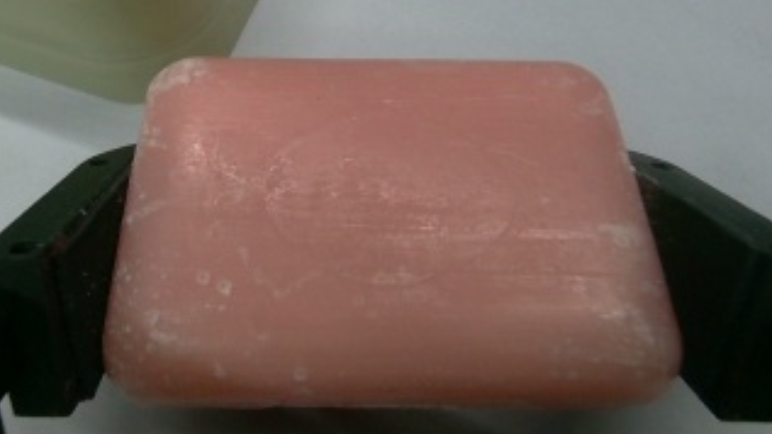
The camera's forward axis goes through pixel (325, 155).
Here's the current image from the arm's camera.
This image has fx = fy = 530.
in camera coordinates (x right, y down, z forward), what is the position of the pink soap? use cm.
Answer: (0.8, 1.2, 6.4)
